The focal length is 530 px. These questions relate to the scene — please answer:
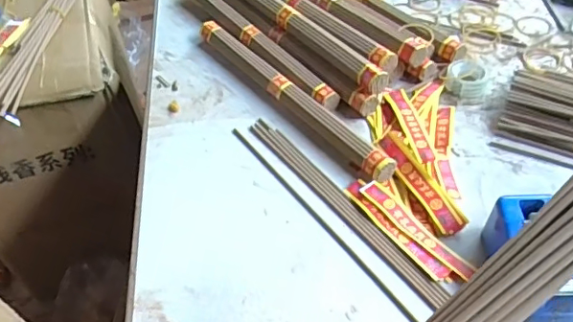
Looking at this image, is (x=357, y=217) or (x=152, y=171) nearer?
(x=357, y=217)

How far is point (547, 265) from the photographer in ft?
0.776

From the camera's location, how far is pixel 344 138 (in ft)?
1.781

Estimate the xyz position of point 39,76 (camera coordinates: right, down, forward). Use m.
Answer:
(-0.322, -0.111, 0.697)

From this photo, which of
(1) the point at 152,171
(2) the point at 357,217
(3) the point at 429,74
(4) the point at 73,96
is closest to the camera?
(2) the point at 357,217

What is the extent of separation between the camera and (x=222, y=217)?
0.494m

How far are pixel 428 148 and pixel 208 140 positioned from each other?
22.5 cm

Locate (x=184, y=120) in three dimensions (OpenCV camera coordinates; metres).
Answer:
(-0.112, -0.045, 0.587)

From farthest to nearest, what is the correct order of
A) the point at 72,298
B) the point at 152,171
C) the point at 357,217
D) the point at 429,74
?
the point at 72,298 → the point at 429,74 → the point at 152,171 → the point at 357,217

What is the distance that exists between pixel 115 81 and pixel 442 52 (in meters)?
0.422

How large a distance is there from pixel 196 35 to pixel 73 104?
18.9 cm

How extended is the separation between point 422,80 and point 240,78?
20.9 cm

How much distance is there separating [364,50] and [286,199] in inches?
7.98

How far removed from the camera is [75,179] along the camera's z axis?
78.4 centimetres

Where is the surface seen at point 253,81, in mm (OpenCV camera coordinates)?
(-38, -92, 620)

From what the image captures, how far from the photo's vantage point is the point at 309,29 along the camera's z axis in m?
0.633

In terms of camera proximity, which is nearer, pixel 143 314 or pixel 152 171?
pixel 143 314

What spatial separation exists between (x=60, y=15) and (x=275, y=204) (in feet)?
1.636

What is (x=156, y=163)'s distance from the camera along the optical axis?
1.776ft

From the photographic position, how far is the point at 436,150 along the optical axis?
0.526 meters

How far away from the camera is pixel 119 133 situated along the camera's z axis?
2.486 feet

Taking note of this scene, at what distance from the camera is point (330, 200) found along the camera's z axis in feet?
1.635

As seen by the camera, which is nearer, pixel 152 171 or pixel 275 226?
pixel 275 226
